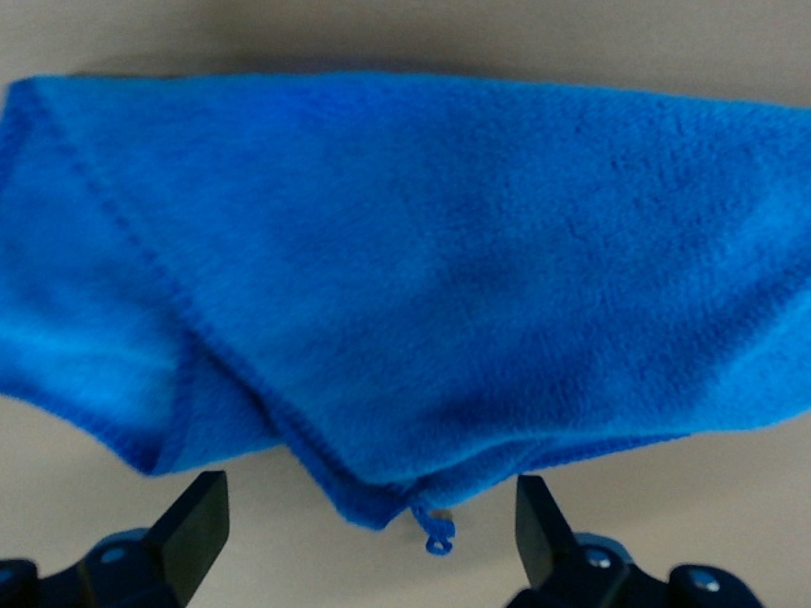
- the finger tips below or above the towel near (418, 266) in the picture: below
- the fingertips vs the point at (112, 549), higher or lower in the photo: higher
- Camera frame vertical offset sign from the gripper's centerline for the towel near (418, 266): up
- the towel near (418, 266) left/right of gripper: right
